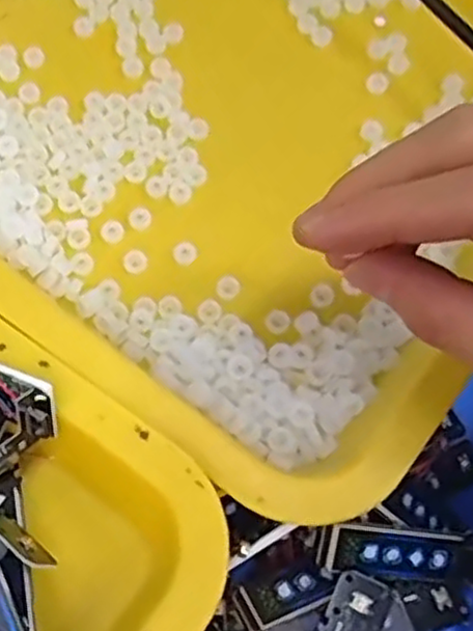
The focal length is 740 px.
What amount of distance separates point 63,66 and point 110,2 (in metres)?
0.040

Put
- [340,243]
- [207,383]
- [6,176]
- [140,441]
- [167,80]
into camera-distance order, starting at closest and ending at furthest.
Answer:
[340,243] → [140,441] → [207,383] → [6,176] → [167,80]

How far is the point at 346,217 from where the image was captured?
0.636ft

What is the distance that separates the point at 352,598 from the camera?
261mm

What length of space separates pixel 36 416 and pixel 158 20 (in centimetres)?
19.5

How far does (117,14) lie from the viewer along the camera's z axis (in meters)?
0.325

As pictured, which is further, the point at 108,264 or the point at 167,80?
the point at 167,80

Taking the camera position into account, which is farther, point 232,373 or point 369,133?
point 369,133

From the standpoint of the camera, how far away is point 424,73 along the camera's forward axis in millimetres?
325

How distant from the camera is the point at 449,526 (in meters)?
0.289

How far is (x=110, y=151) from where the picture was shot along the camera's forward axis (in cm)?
29.4

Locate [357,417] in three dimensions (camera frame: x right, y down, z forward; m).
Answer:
(0.040, 0.035, 0.255)

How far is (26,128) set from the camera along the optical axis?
294 millimetres

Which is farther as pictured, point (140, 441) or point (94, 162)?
point (94, 162)

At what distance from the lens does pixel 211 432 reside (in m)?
0.227

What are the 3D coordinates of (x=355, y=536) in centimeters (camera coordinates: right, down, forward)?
(4.1, 7.9, 26.6)

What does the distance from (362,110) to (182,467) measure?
0.177m

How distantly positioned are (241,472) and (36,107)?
0.566 ft

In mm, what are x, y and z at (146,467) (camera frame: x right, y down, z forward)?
(-27, 45, 214)

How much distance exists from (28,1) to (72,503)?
0.220 m

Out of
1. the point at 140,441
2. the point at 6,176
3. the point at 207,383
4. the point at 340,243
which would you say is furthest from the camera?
the point at 6,176

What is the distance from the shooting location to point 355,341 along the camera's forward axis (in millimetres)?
269

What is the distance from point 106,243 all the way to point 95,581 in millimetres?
123
